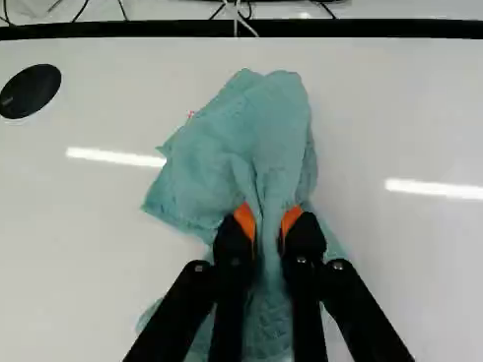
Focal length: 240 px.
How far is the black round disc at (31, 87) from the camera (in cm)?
30.1
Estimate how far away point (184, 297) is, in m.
0.11
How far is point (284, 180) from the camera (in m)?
0.14
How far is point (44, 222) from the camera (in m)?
0.23
